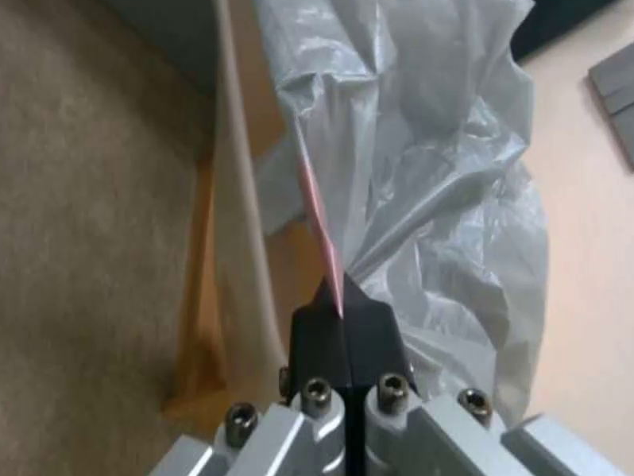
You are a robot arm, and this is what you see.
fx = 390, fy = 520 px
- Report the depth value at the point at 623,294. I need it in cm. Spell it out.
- fifty-six centimetres
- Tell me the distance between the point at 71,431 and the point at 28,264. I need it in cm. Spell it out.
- eighteen centimetres
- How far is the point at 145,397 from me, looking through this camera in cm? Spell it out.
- fifty-nine centimetres
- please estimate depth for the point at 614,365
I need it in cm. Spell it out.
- fifty-four centimetres
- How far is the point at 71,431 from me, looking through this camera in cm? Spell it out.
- fifty centimetres
